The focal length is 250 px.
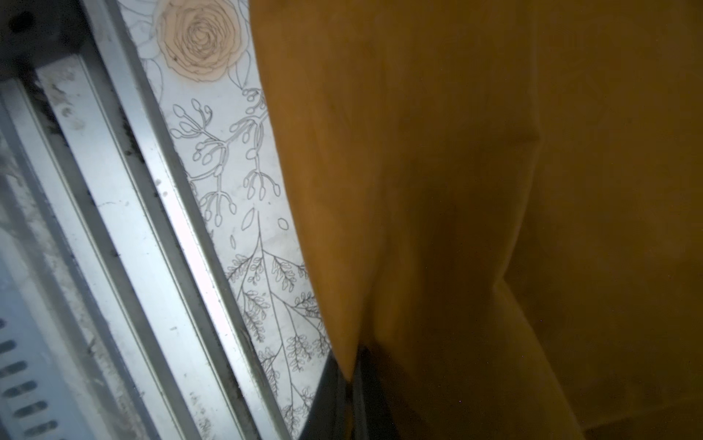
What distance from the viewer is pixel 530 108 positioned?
0.103 metres

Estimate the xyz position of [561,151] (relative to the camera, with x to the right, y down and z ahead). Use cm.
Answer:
(9.1, -2.7, 10.5)

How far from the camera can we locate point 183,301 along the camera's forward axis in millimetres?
127

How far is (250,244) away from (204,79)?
0.076 meters

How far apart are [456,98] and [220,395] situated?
0.180 m

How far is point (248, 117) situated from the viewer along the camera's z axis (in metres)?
0.119

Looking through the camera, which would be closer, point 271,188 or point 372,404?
point 372,404

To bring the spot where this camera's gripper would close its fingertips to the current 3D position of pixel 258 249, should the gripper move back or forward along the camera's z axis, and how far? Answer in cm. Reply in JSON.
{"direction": "forward", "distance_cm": 3.0}

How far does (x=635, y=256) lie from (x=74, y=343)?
0.883 feet

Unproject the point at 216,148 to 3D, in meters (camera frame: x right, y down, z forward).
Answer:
(-0.063, -0.032, 0.120)

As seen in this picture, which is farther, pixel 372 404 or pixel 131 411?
pixel 131 411

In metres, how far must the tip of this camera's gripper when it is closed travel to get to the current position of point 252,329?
0.062

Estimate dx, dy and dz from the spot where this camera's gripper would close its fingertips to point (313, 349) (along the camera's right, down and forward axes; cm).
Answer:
(-1.9, 1.4, 3.7)

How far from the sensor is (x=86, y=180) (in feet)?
0.391

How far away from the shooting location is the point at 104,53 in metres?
0.113

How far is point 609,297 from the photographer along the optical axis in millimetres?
107

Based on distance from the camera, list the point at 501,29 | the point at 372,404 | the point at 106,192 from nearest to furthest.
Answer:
1. the point at 372,404
2. the point at 501,29
3. the point at 106,192

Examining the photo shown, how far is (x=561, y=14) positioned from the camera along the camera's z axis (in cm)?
10.1

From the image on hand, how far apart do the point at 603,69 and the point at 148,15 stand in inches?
7.92

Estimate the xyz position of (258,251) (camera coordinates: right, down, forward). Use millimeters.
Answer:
(-45, 15, 126)

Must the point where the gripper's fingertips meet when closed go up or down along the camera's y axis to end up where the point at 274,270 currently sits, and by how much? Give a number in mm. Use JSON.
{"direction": "up", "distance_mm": 26}

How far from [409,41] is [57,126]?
0.165 meters

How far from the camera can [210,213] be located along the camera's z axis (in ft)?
0.404

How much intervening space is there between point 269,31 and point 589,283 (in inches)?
6.90

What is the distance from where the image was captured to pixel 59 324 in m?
0.124

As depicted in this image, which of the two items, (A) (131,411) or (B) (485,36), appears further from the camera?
(A) (131,411)

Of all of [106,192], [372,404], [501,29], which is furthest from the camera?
[106,192]
